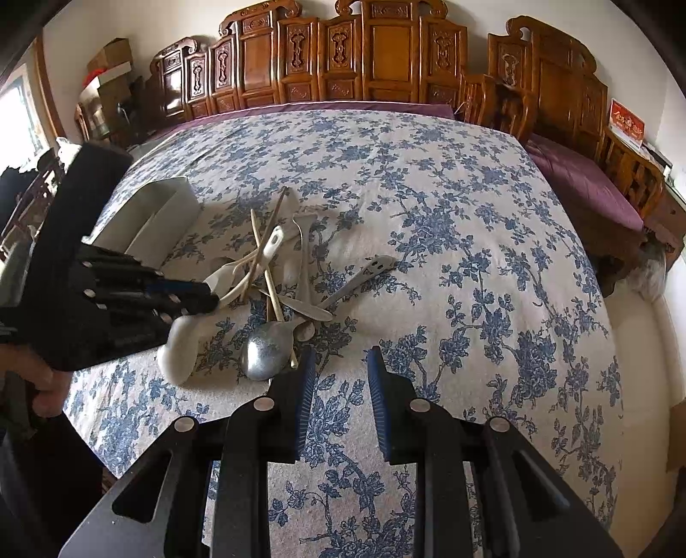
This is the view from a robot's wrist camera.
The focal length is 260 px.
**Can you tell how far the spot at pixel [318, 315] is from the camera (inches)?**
about 8.3 inches

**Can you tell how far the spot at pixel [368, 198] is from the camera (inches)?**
about 12.1 inches

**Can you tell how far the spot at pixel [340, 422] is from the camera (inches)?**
about 6.4 inches

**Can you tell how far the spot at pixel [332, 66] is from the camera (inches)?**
about 36.6 inches

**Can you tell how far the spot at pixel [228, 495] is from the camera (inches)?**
about 1.6 inches

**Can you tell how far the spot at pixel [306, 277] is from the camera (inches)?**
about 9.4 inches

